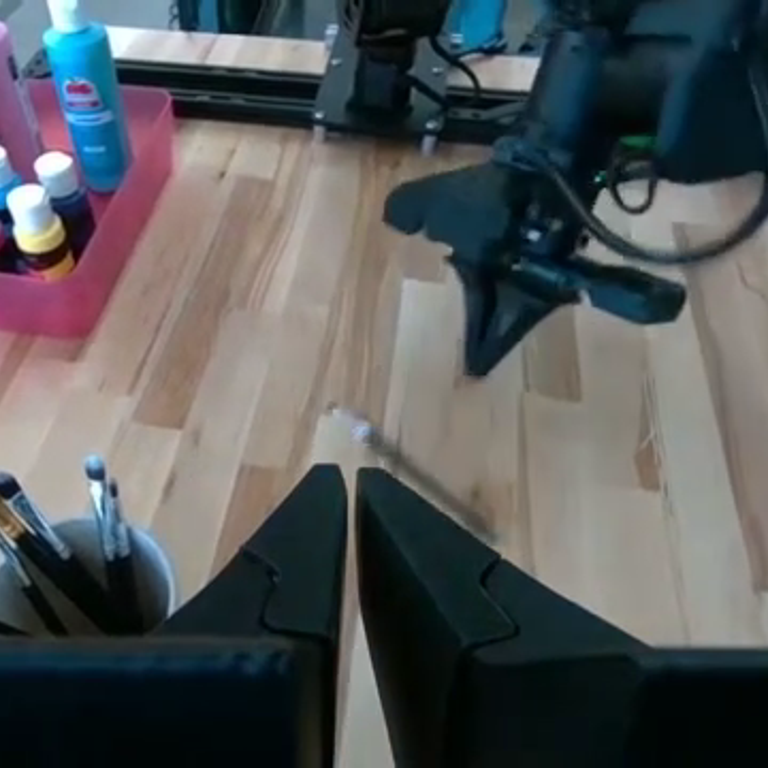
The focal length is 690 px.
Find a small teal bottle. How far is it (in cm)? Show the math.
Pixel: (75, 39)
Edges: (61, 100), (117, 87)
Apparent span = sqrt((117 - 61)**2 + (100 - 87)**2) = 57 px
Actual span ~ 4.7 cm
Depth = focal length * actual span / apparent span = 690 * 4.7 / 57 = 56.9 cm
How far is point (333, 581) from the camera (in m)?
0.069
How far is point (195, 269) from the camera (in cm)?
57.0
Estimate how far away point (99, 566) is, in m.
0.315
